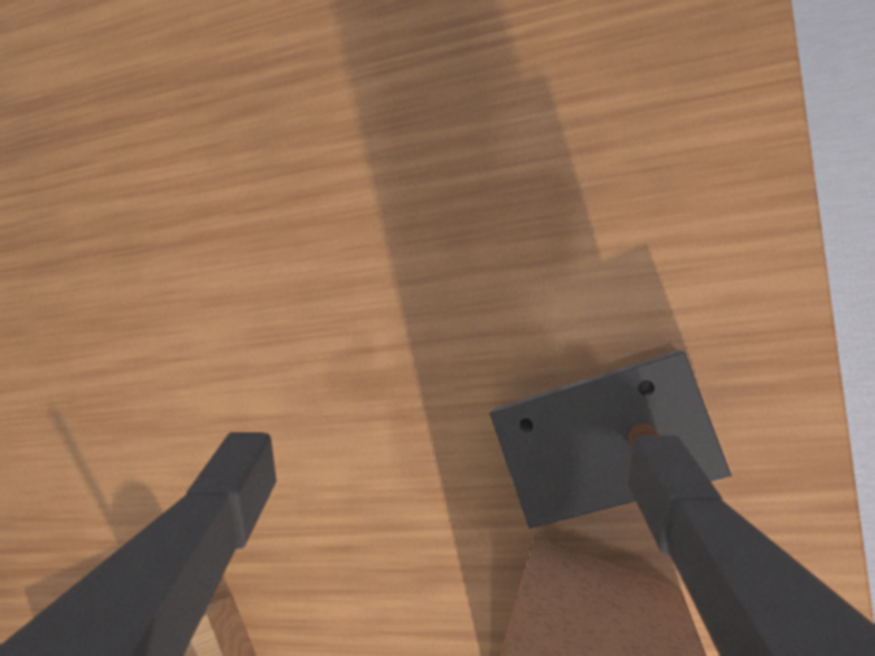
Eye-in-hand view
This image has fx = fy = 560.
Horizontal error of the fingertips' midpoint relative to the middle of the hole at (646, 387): 2.1 inches
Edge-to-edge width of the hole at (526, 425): 0.2 inches
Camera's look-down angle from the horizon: 75 degrees
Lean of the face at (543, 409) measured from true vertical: 90 degrees
